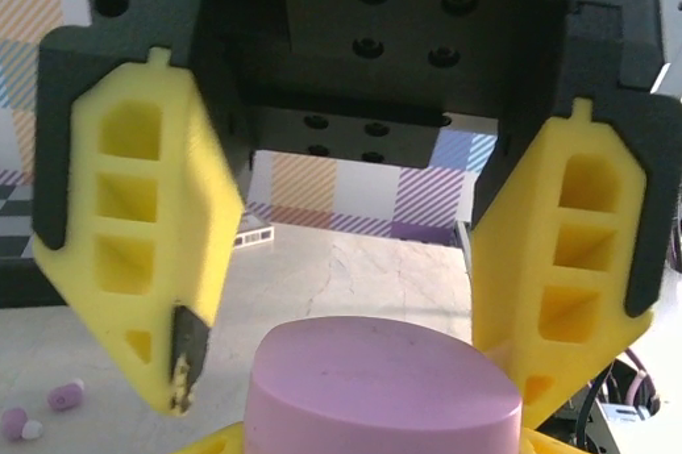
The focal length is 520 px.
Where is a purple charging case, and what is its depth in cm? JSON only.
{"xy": [375, 448], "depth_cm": 5.7}
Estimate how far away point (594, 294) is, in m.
0.093
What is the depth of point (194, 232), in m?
0.098
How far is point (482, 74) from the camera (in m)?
0.114
